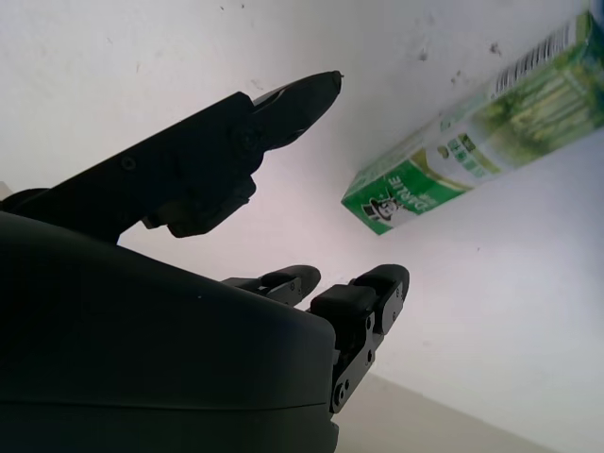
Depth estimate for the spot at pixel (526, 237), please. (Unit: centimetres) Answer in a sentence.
From the lens, the spot at pixel (526, 237) is about 18.6 centimetres away.
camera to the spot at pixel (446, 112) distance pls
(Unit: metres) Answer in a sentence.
Measured from the camera, the spot at pixel (446, 112) is 0.161 metres away.
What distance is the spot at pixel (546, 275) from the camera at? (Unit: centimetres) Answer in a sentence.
The spot at pixel (546, 275) has a depth from the camera of 19.7 centimetres.
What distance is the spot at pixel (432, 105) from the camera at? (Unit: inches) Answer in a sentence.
In this image, the depth of the spot at pixel (432, 105) is roughly 6.4 inches.
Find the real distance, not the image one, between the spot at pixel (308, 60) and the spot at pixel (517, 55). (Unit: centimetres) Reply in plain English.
Straight-line distance, the spot at pixel (308, 60) to the spot at pixel (517, 55): 8.8 centimetres.
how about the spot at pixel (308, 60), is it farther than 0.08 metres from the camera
yes
